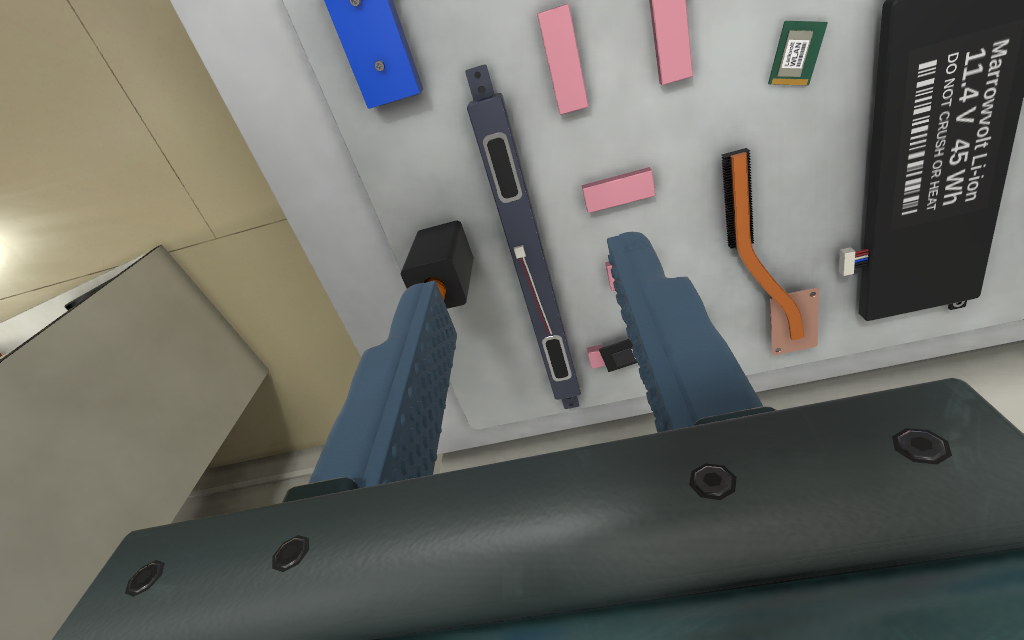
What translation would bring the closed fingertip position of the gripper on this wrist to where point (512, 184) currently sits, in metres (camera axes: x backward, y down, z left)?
(-0.155, -0.070, 0.004)

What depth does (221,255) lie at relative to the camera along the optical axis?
1.239m

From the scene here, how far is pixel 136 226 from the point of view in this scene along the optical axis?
120.2 cm

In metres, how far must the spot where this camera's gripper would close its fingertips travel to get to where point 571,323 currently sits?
0.223

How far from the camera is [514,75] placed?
287 millimetres

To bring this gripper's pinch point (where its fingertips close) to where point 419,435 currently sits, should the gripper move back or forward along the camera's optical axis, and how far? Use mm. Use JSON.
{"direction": "back", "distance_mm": 40}

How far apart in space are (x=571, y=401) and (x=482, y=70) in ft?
0.783

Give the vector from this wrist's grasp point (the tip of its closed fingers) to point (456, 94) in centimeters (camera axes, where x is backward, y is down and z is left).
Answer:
(-14.0, -11.5, 3.5)

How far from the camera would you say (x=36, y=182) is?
1150 mm

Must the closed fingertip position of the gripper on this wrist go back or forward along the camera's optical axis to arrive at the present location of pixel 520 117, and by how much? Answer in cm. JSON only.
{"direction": "forward", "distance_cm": 14.6}

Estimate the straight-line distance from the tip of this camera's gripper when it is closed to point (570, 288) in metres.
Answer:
0.208

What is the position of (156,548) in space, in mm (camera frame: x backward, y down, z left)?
(-72, 31, 48)

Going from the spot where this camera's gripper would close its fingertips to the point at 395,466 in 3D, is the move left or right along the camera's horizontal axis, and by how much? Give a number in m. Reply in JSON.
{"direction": "left", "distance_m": 0.026}

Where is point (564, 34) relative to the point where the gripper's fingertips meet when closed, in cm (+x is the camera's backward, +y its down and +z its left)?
(-11.7, -13.7, -2.2)

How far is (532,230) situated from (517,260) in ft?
0.073

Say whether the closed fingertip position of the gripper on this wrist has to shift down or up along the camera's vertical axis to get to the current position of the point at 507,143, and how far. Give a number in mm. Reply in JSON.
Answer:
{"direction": "up", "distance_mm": 90}

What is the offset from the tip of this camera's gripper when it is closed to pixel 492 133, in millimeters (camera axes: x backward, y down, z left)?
(-140, -94, 15)

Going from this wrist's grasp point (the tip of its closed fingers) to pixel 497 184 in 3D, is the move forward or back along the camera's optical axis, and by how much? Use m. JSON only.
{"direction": "forward", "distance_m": 0.155}

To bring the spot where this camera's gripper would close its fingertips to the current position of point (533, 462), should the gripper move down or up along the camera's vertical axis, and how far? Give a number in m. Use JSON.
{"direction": "down", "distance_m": 0.027}
